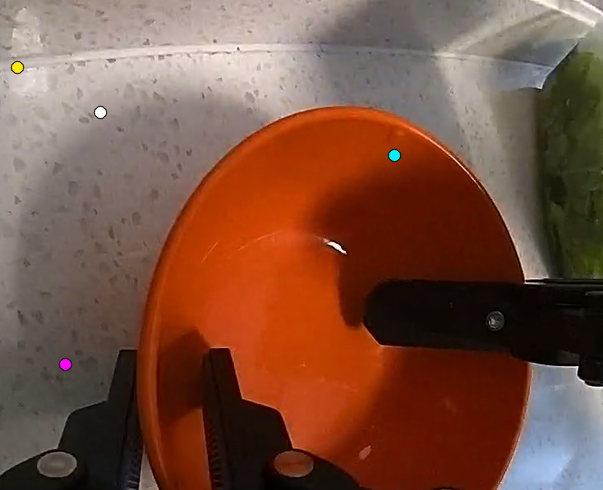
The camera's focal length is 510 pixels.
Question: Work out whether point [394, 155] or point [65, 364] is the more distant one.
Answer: point [394, 155]

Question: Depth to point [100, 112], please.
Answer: 0.150 m

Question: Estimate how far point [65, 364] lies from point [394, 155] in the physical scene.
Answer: 0.112 m

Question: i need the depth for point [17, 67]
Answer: 0.136 m

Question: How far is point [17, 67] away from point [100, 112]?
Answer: 0.032 m

